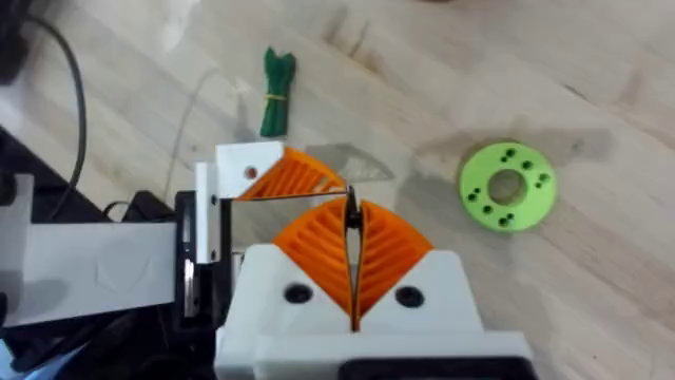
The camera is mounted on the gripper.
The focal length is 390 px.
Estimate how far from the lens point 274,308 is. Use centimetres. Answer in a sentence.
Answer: The depth of point 274,308 is 11.0 cm.
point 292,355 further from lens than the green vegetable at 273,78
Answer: no
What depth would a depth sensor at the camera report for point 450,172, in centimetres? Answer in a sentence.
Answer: Point 450,172 is at a depth of 41.3 cm.
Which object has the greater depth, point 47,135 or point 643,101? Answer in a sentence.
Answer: Looking at point 47,135 and point 643,101, the one further back is point 47,135.
